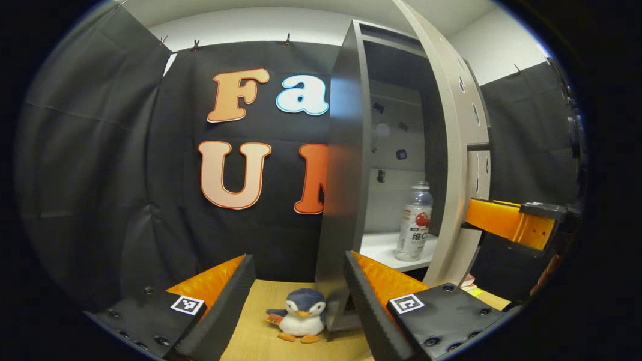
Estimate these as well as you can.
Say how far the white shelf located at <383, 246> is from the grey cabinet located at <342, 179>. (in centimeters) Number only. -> 24.2
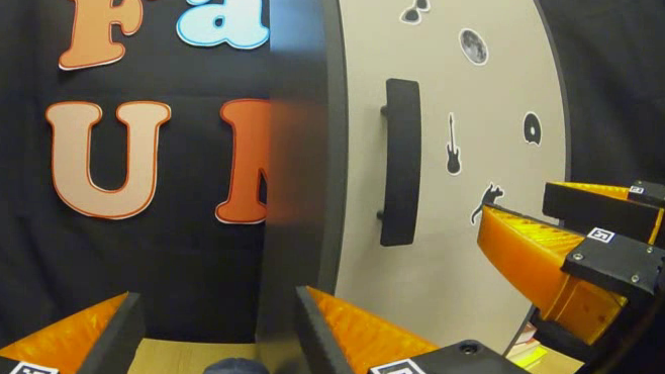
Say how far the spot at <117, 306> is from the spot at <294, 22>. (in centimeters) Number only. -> 38.7
